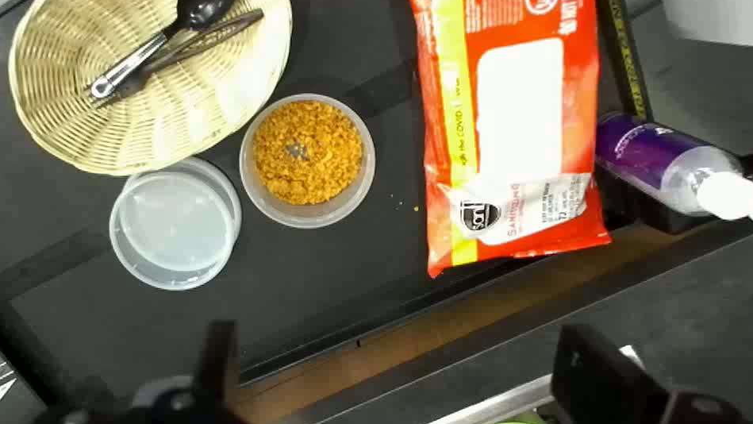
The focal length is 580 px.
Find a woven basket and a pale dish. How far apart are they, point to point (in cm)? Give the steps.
Woven basket: pixel (196, 114), depth ≈ 50.7 cm
Pale dish: pixel (177, 225), depth ≈ 56.7 cm
Gap in the image plane ≈ 9.5 cm
Depth gap = 56.7 - 50.7 = 6.0 cm
Straight-line distance = √(gap in the image plane² + depth gap²) = √(9.5² + 6.0²) = 11.2 cm
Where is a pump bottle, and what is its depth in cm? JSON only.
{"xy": [655, 158], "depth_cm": 41.4}
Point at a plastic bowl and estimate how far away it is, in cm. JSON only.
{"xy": [306, 218], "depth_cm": 53.2}
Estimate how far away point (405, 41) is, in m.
0.492
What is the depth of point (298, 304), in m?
0.609
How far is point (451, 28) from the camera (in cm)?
44.0
